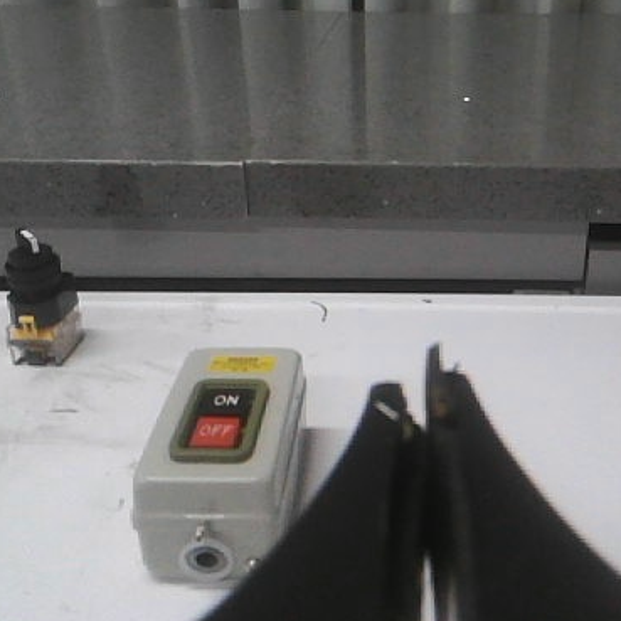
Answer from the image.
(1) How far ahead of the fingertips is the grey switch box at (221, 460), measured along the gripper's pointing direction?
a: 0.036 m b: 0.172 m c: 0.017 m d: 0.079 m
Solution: b
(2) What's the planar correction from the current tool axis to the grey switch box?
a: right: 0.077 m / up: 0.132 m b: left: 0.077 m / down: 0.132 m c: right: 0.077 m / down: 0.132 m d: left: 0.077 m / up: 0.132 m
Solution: b
